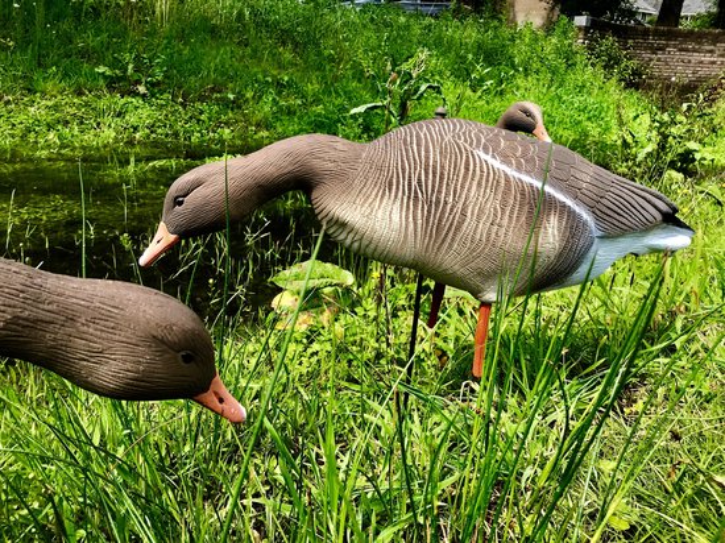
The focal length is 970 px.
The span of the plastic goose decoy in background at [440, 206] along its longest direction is 68 cm.
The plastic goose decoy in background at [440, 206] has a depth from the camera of 125 cm.
